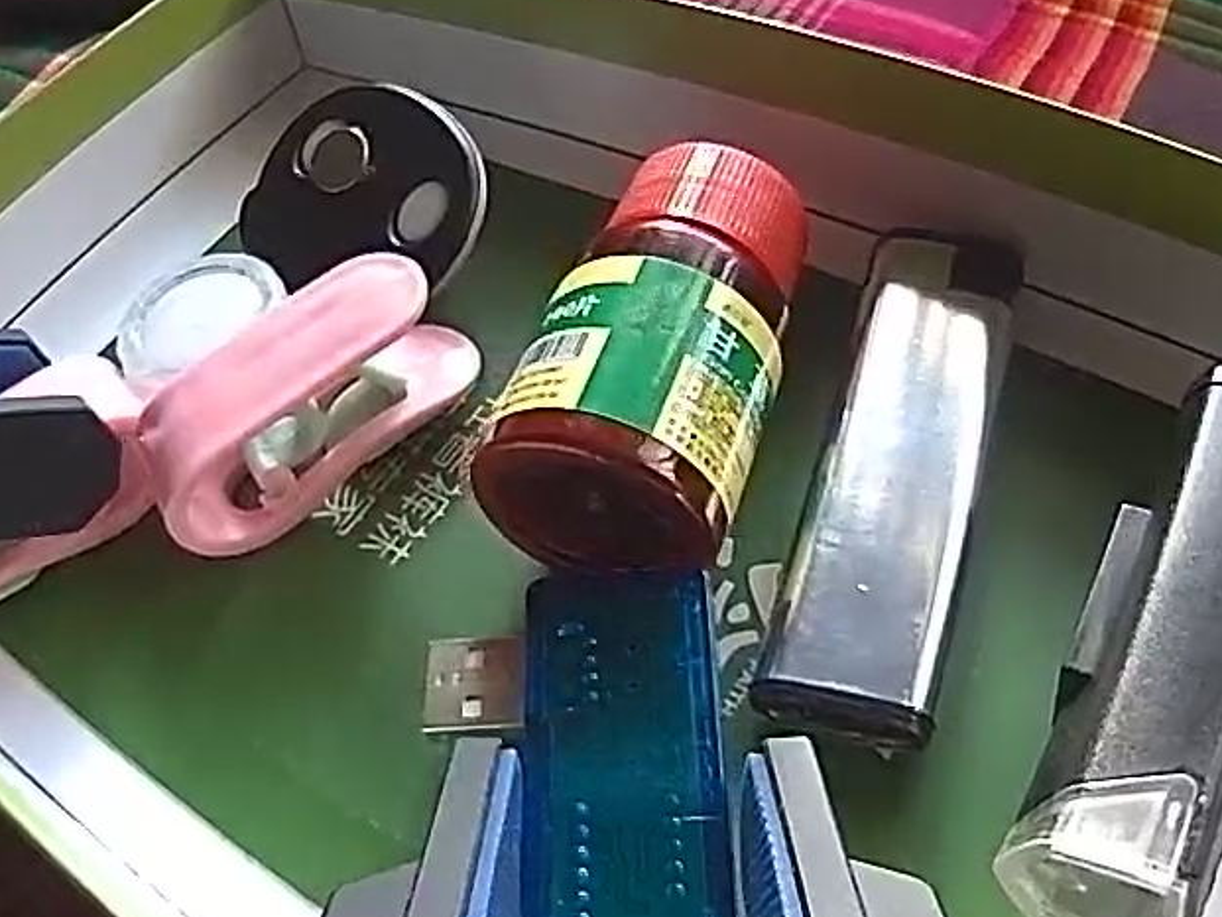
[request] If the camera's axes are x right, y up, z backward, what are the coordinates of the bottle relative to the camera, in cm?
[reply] (0.0, 0.3, -13.2)
